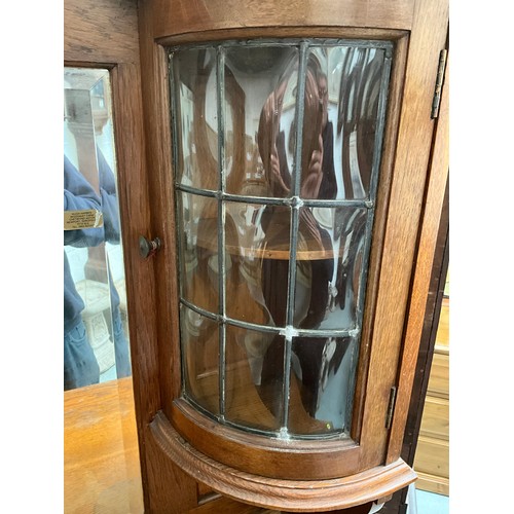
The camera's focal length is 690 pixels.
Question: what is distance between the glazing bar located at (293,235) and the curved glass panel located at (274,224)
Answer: 2.3 cm

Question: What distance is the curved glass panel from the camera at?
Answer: 68.0 cm

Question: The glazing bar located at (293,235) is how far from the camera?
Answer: 67.2 cm

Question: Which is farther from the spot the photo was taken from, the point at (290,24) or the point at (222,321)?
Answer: The point at (222,321)

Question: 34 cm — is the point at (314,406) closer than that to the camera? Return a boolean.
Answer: False

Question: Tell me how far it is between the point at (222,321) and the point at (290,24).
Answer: 30.4 cm

